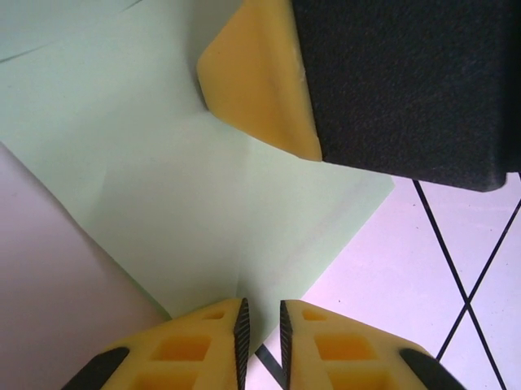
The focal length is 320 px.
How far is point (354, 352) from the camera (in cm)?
7.0
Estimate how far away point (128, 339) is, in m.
0.067
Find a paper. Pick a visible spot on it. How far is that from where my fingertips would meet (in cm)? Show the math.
Where the fingertips would meet: pixel (263, 313), depth ≈ 9.4 cm
Paper: pixel (210, 215), depth ≈ 9.1 cm
Forward = object depth − fingertip depth = 9.1 − 9.4 = -0.3 cm
Right of the fingertips ≈ -1.5 cm
Down from the fingertips ≈ -2.9 cm
Total distance = √(forward² + right² + down²) = √((-0.3)² + (-1.5)² + (-2.9)²) = 3.3 cm
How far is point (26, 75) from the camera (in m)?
0.068
